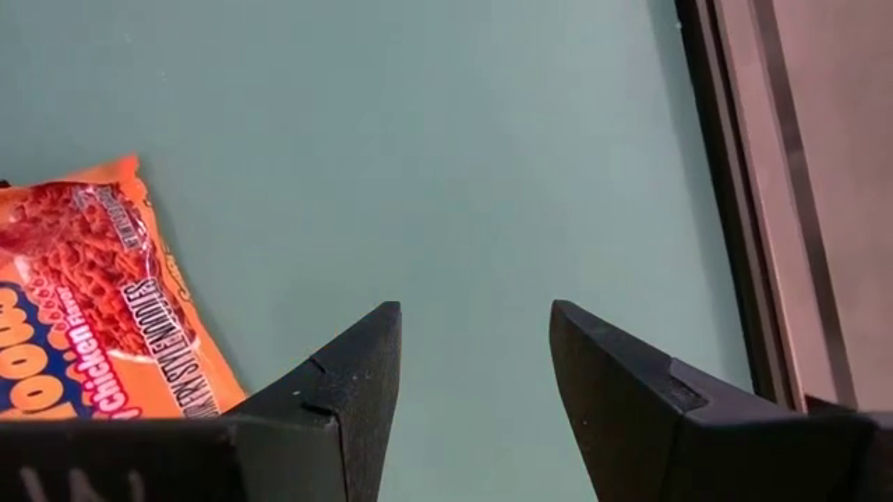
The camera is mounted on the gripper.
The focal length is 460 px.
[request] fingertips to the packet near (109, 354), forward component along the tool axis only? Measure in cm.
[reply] ~6.4 cm
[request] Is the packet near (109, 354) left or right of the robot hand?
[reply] Left
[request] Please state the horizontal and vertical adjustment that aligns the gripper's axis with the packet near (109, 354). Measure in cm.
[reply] 15.0 cm left, then 4.9 cm down
